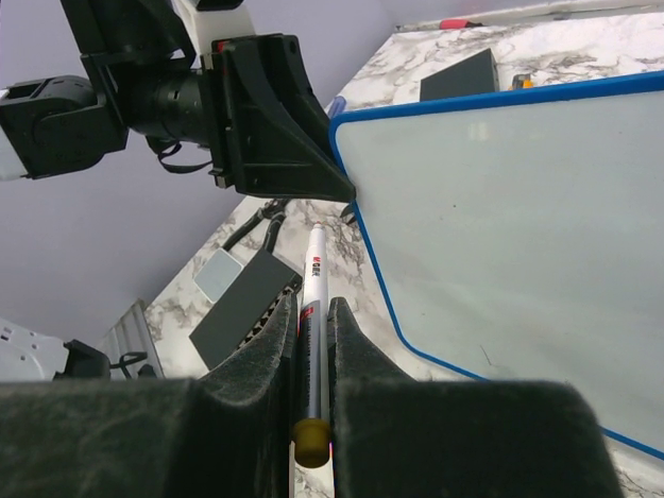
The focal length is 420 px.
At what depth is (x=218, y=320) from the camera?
545 mm

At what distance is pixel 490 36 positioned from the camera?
0.603m

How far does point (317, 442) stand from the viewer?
86 mm

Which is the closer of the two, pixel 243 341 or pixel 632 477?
pixel 632 477

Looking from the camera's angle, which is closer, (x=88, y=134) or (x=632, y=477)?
(x=632, y=477)

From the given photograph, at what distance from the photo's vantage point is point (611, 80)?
14.9cm

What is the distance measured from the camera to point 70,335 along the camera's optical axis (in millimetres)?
741

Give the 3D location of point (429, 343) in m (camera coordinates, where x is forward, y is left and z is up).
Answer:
(0.334, -0.079, -0.076)

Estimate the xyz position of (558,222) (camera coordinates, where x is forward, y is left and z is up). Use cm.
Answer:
(19.3, -10.6, 1.2)

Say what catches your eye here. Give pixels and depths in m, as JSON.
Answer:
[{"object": "marker", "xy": [315, 287], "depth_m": 0.158}]

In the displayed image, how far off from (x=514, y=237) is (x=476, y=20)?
587mm

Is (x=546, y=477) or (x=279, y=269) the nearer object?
(x=546, y=477)

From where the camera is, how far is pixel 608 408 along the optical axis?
236mm

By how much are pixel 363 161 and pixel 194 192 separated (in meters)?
0.563

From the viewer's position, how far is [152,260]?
2.509 ft

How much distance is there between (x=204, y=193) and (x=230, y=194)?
4.8cm

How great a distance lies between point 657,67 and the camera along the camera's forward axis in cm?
40.2

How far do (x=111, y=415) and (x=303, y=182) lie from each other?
261 mm
